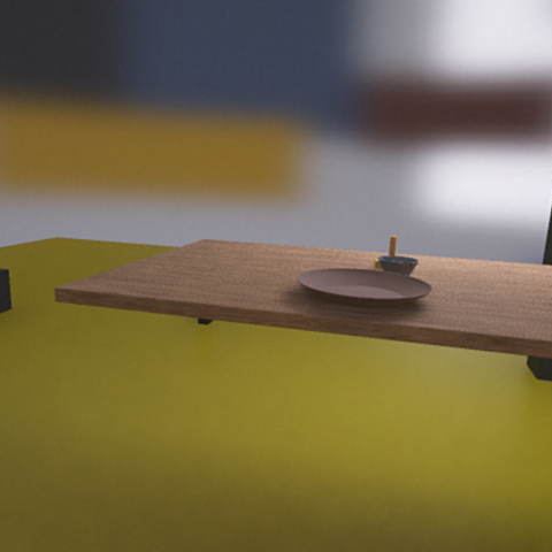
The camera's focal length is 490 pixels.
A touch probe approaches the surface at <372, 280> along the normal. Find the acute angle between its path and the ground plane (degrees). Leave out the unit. 61
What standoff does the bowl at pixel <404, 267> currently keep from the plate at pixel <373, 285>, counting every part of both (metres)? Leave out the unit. 0.032
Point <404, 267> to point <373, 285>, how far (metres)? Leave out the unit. 0.101
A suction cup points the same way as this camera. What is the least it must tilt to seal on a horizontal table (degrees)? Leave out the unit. 78
